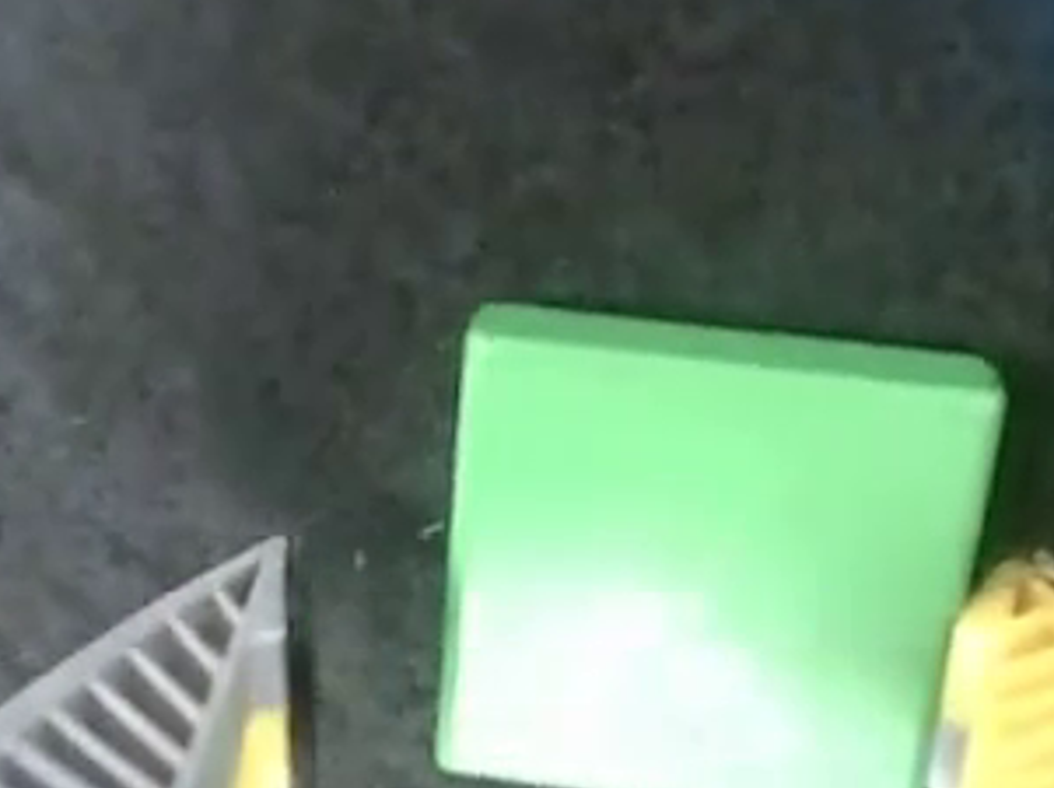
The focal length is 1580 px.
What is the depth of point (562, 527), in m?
0.111
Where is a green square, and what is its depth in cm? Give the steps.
Location: (716, 527)
Edges: (450, 529), (960, 602)
Span in pixels = √((960 − 450)² + (602 − 529)²) = 515 px
Real span ≈ 3.5 cm
Depth = focal length × real span ÷ span in pixels = 1580 × 3.5 ÷ 515 = 10.7 cm
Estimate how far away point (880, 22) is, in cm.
9.8
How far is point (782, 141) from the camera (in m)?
0.102
